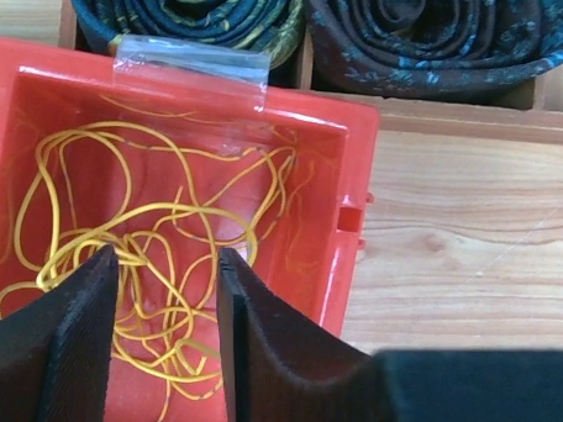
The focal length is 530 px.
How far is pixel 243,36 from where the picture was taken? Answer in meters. 0.188 m or so.
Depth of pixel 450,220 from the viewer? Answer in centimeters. That's 25.3 cm.
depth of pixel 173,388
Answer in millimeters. Its depth is about 233 mm.
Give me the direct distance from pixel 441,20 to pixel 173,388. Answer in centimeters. I'd say 18.8 cm.
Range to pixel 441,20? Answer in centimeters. I'd say 21.5 cm.
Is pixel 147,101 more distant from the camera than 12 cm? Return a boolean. true
